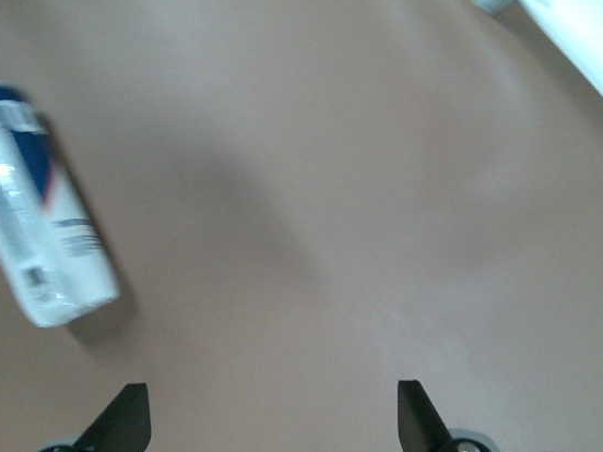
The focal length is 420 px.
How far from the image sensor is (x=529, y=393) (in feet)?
1.275

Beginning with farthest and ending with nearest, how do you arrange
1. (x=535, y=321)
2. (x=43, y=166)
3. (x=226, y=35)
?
1. (x=226, y=35)
2. (x=535, y=321)
3. (x=43, y=166)

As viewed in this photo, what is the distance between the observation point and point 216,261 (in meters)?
0.407

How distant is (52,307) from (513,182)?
0.423 metres

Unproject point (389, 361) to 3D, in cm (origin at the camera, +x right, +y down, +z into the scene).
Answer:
(8.3, 12.8, 39.5)

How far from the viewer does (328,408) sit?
39.4 centimetres

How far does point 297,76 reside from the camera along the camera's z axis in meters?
0.416

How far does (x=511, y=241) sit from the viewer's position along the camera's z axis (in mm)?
399

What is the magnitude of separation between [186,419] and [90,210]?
22.4 centimetres

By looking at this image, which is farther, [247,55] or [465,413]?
[247,55]

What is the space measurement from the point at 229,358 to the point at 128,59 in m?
0.312

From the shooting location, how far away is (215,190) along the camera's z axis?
0.411 metres

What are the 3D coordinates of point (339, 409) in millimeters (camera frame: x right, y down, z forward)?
(36, 174, 394)

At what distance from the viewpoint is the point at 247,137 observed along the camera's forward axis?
1.357 feet

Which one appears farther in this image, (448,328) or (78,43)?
(78,43)

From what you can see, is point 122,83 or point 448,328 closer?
point 448,328

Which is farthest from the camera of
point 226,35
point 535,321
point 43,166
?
point 226,35

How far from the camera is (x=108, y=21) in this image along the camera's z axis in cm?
42.6

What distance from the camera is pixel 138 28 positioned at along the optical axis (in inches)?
16.71

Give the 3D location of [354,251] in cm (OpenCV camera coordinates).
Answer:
(5.0, 2.5, 40.3)

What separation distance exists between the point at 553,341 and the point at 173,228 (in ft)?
1.235

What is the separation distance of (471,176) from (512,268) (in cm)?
9.5

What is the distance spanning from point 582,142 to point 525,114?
60 millimetres
